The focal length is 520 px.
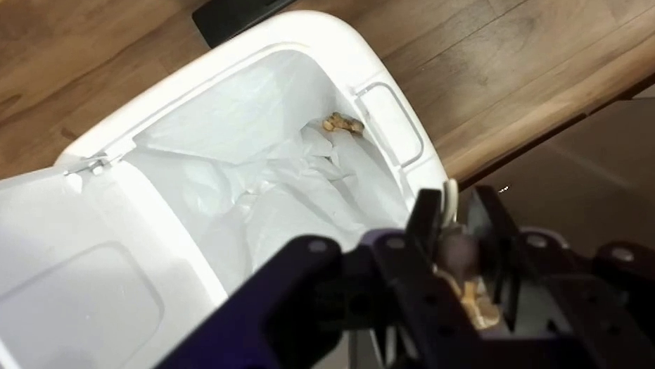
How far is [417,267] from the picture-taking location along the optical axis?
11.2cm

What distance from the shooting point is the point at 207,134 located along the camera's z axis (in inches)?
25.74

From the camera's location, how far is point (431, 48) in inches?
42.34

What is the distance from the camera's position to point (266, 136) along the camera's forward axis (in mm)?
779

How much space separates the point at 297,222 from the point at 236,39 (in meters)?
0.334

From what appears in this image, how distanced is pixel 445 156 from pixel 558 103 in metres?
0.267

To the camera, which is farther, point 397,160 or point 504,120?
point 504,120

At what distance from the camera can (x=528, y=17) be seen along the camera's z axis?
1059 mm

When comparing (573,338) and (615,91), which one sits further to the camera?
(615,91)

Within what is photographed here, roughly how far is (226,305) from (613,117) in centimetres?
93.8

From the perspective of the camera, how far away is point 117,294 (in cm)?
50.7

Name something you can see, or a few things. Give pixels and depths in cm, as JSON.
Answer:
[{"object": "white bag", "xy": [292, 194], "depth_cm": 85.0}]

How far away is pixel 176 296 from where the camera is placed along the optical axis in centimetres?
57.5

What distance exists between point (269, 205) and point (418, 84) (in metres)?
0.452

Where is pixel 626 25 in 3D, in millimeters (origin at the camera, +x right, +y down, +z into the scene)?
(636, -338, 1053)

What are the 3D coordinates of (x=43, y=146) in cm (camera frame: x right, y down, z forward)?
(-61.1, -8.2, 116.1)

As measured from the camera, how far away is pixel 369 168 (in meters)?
0.799
